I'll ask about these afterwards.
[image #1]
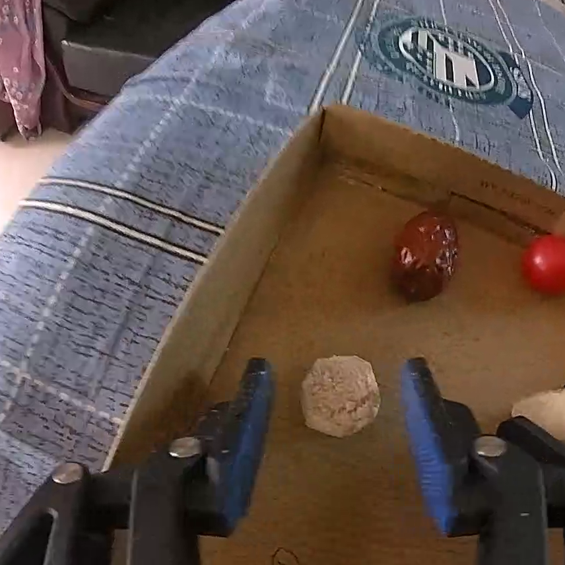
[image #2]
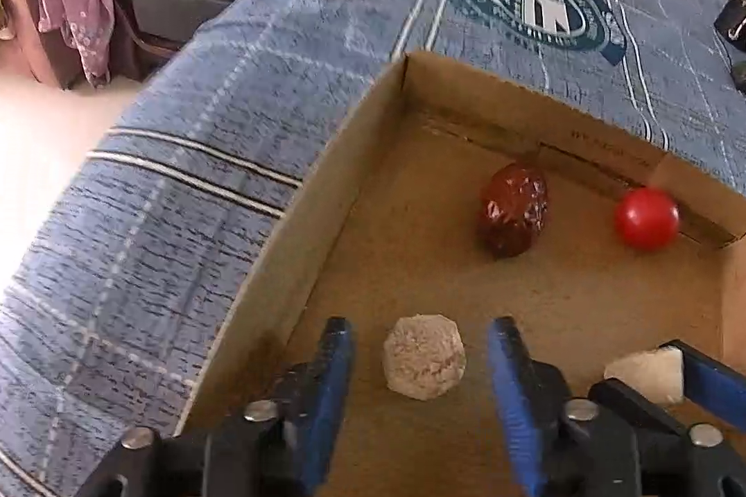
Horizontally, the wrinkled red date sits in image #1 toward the right.
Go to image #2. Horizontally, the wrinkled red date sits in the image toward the right.
